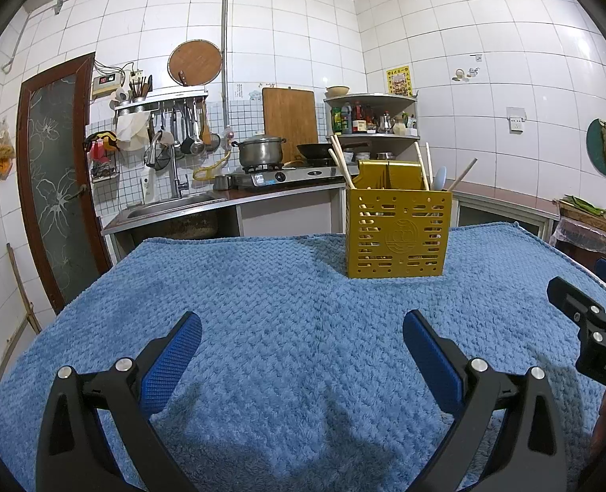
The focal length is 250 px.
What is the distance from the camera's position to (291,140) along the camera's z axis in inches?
65.24

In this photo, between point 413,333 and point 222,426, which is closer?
point 413,333

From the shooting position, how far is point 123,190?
117.8 cm

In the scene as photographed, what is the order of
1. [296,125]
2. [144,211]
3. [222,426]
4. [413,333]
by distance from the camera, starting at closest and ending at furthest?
[413,333] → [222,426] → [144,211] → [296,125]

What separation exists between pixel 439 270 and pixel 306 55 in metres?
1.971

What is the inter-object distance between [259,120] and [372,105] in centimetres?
91.9

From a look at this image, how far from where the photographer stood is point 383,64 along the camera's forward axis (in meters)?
1.658

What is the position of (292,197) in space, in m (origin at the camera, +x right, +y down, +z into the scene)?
(-0.054, -0.244, 1.232)

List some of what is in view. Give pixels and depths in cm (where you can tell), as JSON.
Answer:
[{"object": "pot", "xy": [261, 151], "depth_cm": 120.8}, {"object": "sink", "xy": [174, 207]}, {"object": "blue towel-covered table", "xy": [261, 310], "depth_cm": 28.6}, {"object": "door", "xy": [55, 183]}, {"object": "yellow perforated utensil holder", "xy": [396, 234], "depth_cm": 32.1}]

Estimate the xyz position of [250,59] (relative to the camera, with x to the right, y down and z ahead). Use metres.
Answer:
(-0.362, -1.308, 1.331)

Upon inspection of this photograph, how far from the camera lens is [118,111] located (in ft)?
3.095

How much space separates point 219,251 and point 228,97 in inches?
53.90

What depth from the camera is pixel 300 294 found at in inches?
12.44

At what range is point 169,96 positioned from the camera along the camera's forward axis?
1.076m

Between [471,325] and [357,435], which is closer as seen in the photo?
[357,435]

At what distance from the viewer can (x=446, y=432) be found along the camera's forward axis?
11.6cm

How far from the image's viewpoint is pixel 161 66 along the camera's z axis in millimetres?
1041

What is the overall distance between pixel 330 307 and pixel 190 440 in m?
0.211
